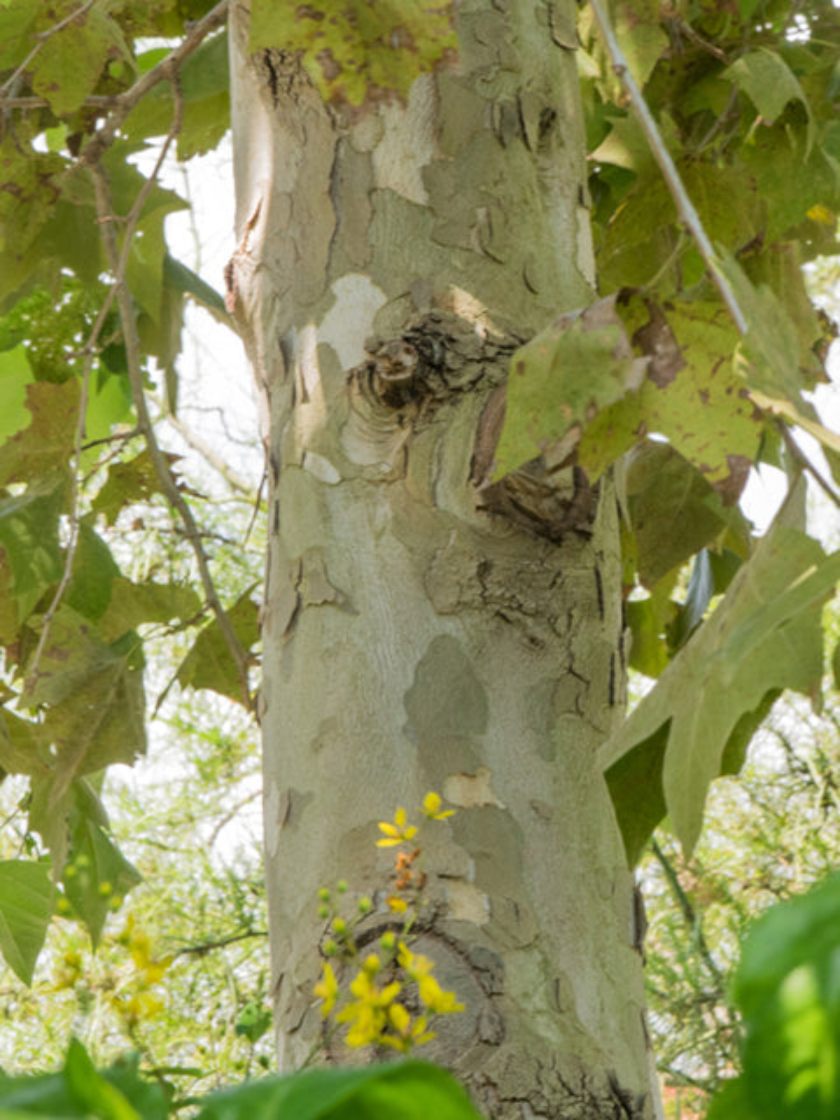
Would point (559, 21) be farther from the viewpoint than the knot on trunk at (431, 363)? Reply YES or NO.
YES.
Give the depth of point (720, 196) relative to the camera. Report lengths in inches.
64 in.
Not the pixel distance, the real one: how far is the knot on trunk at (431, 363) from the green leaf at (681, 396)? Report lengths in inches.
10 in.
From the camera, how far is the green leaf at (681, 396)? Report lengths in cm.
115 cm.
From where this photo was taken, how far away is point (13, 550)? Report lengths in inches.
68 in.
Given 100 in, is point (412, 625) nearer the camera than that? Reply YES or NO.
YES.
